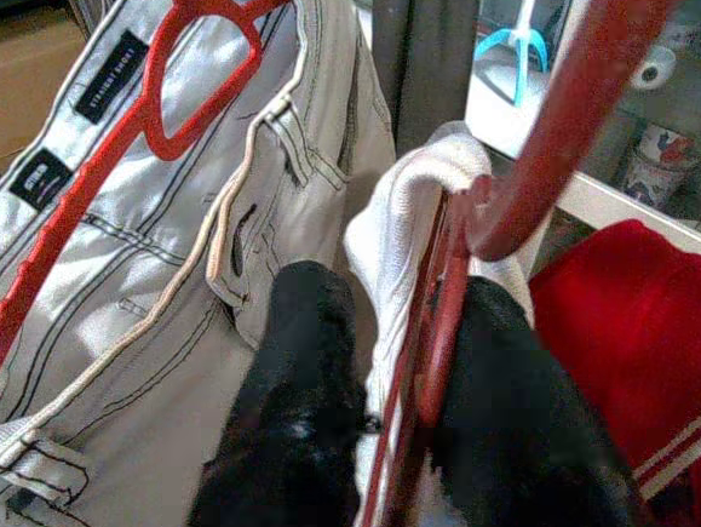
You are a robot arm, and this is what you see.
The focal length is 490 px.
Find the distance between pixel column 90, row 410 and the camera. ~15.7 centimetres
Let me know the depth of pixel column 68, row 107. ~27.7 centimetres
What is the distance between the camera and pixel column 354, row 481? ~6.3 centimetres
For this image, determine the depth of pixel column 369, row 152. ~26.9 centimetres
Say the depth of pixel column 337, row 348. ~6.8 centimetres
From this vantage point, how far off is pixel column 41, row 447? ~14.6 centimetres
